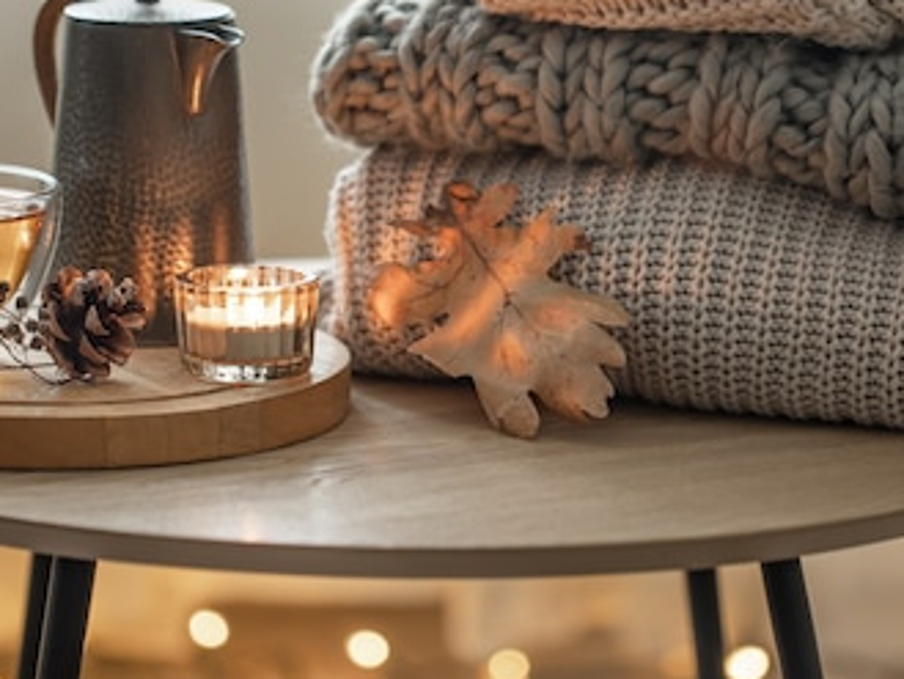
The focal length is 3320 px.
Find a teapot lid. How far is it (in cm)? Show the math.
Position in the image: (147, 4)
Opposite edges: (67, 6), (232, 9)
Size in pixels = sqrt((232 - 67)^2 + (9 - 6)^2) = 165 px
Physical size: about 6.9 cm
Depth = focal length * physical size / size in pixels = 3320 * 6.9 / 165 = 138.8 cm
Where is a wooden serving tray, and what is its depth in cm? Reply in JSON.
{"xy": [28, 408], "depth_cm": 126.9}
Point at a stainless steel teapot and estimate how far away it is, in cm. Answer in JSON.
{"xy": [144, 133], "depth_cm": 137.2}
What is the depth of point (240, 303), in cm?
131.3
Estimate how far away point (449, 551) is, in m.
1.177
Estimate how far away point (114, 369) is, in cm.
133.0
